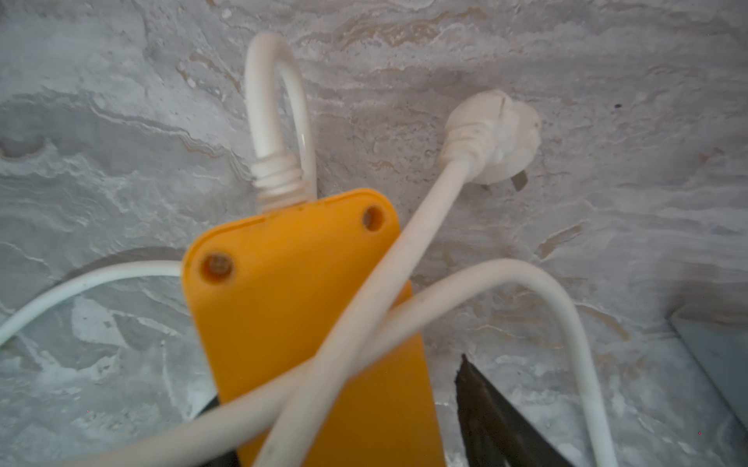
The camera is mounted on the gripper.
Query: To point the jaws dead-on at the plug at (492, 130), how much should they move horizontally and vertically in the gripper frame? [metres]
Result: 0.048 m right, 0.076 m up
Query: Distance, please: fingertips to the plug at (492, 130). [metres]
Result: roughly 0.097 m
